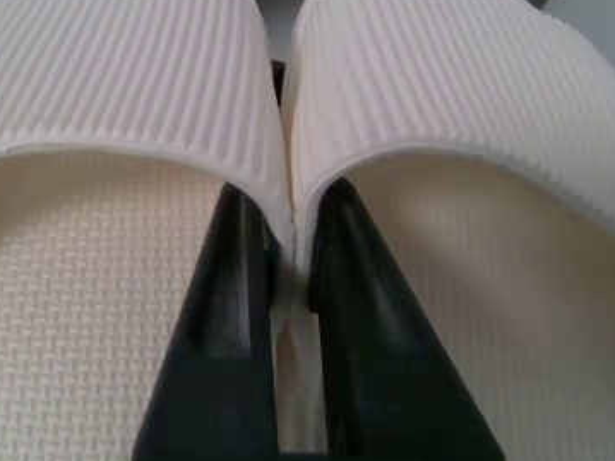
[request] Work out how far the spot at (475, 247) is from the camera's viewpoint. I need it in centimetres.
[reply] It's 14.1cm away.
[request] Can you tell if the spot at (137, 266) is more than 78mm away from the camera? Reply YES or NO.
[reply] YES
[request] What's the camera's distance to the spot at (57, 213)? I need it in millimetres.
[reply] I'd say 141mm.
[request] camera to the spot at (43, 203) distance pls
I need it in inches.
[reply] That's 5.5in.
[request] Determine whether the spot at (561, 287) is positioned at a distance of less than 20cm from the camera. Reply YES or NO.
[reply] YES
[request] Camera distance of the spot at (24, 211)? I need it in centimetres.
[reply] That's 13.9cm.
